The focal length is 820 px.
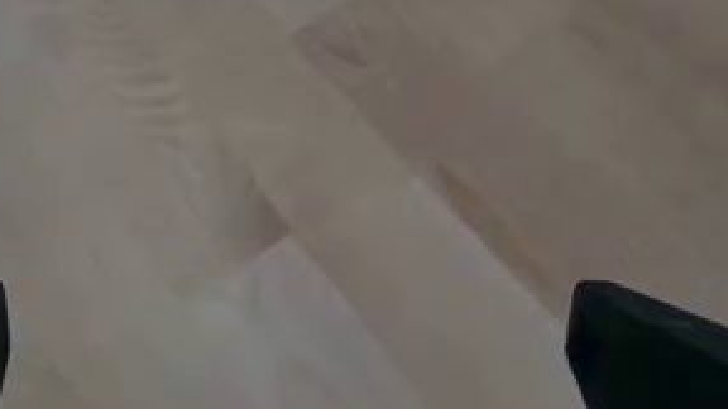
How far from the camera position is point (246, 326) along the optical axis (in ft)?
0.82

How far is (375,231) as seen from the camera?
262 millimetres

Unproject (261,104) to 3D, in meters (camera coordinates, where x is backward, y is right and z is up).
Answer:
(-0.289, -0.037, 0.036)

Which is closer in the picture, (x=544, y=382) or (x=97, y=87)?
(x=544, y=382)

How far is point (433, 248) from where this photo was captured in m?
0.26

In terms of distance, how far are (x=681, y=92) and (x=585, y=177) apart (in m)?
0.04

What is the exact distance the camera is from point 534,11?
0.30 metres

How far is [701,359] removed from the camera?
0.290ft

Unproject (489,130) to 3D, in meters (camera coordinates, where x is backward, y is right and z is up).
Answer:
(-0.275, 0.039, 0.024)

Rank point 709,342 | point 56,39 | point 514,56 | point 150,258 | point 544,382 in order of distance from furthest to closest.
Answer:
point 56,39
point 514,56
point 150,258
point 544,382
point 709,342

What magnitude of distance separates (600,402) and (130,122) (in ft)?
0.73

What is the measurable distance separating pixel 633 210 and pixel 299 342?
0.344 ft

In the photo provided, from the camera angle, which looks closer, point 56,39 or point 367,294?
point 367,294

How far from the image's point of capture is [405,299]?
0.25 meters

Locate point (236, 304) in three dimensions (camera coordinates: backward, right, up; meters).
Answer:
(-0.254, -0.040, -0.031)

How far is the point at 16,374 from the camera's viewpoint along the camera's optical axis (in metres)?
0.25

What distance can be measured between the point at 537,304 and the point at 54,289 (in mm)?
151

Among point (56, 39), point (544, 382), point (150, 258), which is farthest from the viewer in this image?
point (56, 39)

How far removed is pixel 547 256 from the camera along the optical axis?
253 millimetres

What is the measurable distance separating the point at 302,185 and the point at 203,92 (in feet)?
0.18

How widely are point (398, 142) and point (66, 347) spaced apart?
0.415 ft

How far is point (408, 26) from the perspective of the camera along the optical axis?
299 millimetres

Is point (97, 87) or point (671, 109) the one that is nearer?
point (671, 109)
